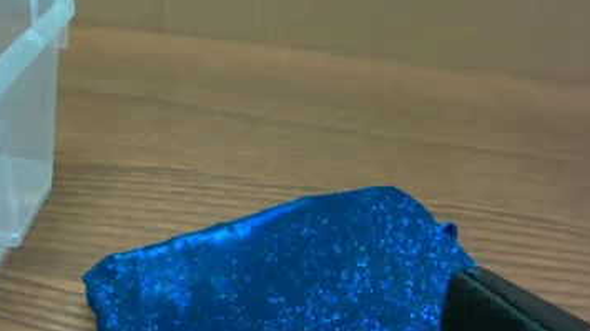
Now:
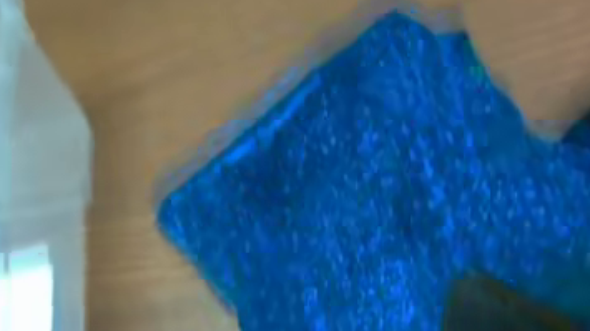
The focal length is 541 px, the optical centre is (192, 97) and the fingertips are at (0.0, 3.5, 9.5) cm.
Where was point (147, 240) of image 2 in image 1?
[59, 304]
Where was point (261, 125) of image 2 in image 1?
[238, 221]
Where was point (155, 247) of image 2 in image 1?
[65, 314]
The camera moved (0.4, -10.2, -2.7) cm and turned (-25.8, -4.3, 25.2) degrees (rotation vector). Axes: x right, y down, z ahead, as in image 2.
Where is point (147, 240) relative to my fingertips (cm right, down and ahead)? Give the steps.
In image 1: (59, 304)
Lens distortion: small
Corrected for the turn = (59, 304) rotated by (25.8, 4.3, -25.2) degrees = (150, 82)
Shift in y = 82 − 240 = -158 px
Pixels from centre = 82 − 97 = -15 px
Depth = (focal length × move down − pixels from centre × move ahead) / shift = (541 × (-10.2) − (-15) × (-2.7)) / (-158) = (-5518.2 − 40.5) / (-158) = -5558.7 / (-158) = 35.2 cm
Right of the camera = (x − centre x) × depth / focal length = (147 − 192) × 35.2 / 541 = -2.9 cm
Down from the camera = (y − centre y) × depth / focal length = (240 − 97) × 35.2 / 541 = 9.3 cm
Offset = (right, down, depth) − fingertips = (-2.9, 9.3, 35.2) − (0.0, 3.5, 9.5) = (-2.9, 5.8, 25.7) cm
Would the fingertips close on that exact spot? no
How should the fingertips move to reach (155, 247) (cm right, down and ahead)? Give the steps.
In image 1: (65, 314)
Lens distortion: small
Corrected for the turn = (65, 314) rotated by (25.8, 4.3, -25.2) degrees = (159, 87)
Shift in y = 87 − 247 = -160 px
Pixels from centre = 87 − 97 = -10 px
Depth = (focal length × move down − pixels from centre × move ahead) / shift = (541 × (-10.2) − (-10) × (-2.7)) / (-160) = (-5518.2 − 27) / (-160) = -5545.2 / (-160) = 34.7 cm
Right of the camera = (x − centre x) × depth / focal length = (155 − 192) × 34.7 / 541 = -2.4 cm
Down from the camera = (y − centre y) × depth / focal length = (247 − 97) × 34.7 / 541 = 9.6 cm
Offset = (right, down, depth) − fingertips = (-2.4, 9.6, 34.7) − (0.0, 3.5, 9.5) = (-2.4, 6.1, 25.2) cm
Would the fingertips close on that exact spot? no
